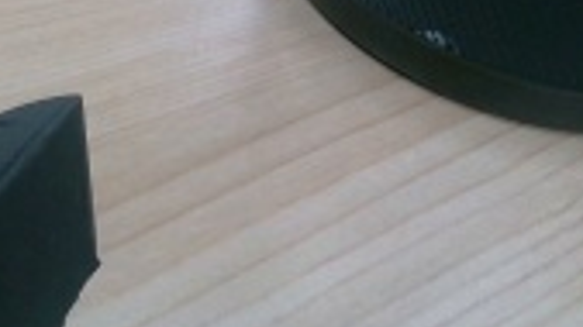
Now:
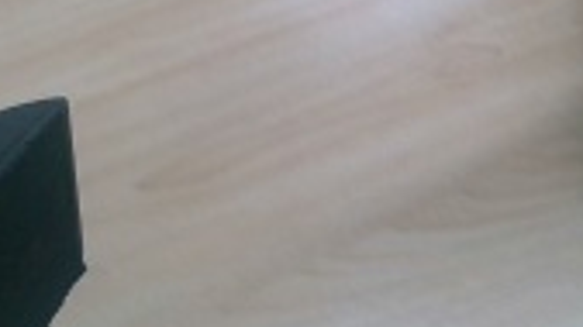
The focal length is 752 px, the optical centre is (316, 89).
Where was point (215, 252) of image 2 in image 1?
out of view
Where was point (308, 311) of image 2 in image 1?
out of view
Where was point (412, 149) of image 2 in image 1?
out of view
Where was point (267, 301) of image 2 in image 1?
out of view
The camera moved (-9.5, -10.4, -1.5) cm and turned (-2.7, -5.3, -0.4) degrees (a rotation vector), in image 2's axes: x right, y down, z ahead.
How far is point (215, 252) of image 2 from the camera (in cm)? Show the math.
Same point in image 1: out of view, so can't triangulate
Depth ~ 24.5 cm
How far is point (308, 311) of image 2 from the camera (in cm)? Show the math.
Same point in image 1: out of view, so can't triangulate
Depth ~ 23.4 cm
